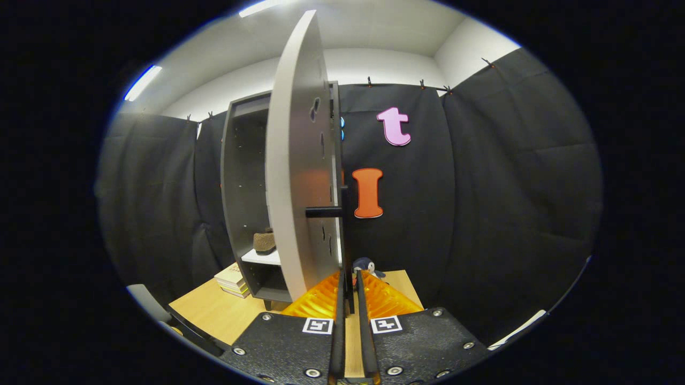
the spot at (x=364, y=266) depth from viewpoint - 0.69 meters
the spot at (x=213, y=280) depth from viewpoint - 0.66 meters
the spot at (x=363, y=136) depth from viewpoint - 0.89 meters
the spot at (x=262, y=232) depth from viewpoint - 0.66 meters
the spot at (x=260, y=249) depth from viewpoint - 0.51 meters
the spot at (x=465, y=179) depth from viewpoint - 0.79 meters
